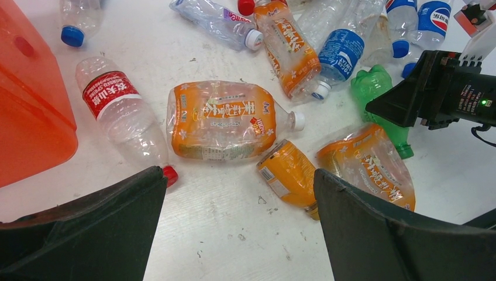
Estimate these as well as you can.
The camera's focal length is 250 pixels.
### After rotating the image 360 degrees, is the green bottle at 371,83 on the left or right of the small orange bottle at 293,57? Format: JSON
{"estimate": "right"}

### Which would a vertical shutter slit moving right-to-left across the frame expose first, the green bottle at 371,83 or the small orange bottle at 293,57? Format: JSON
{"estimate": "the green bottle"}

